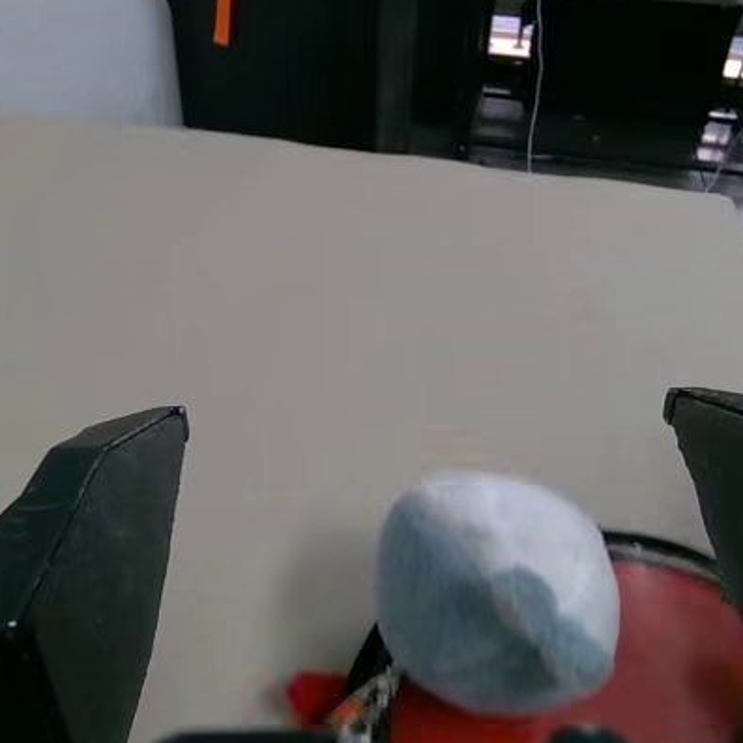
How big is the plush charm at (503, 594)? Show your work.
Real size ≈ 7.1 cm
Edge pixels: (378, 594), (616, 594)
Apparent size = 616 - 378 = 238 px
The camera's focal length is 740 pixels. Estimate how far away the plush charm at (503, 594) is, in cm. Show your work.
Depth = focal length * real size / apparent size = 740 * 7.1 / 238 = 22.1 cm
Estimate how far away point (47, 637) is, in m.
0.06
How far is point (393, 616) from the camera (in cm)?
22.3
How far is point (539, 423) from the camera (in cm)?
37.1
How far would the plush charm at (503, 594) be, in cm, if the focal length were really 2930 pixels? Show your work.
Depth = focal length * real size / apparent size = 2930 * 7.1 / 238 = 87.4 cm
